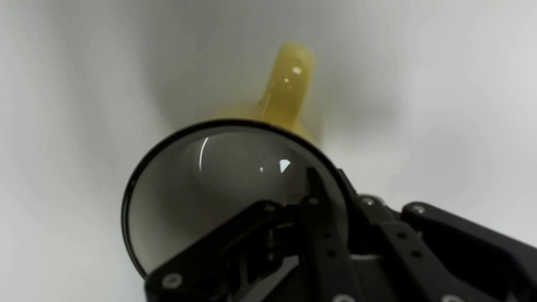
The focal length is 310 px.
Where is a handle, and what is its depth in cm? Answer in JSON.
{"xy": [286, 89], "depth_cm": 17.5}
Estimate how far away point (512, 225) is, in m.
0.198
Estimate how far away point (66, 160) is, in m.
0.205
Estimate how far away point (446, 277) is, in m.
0.077
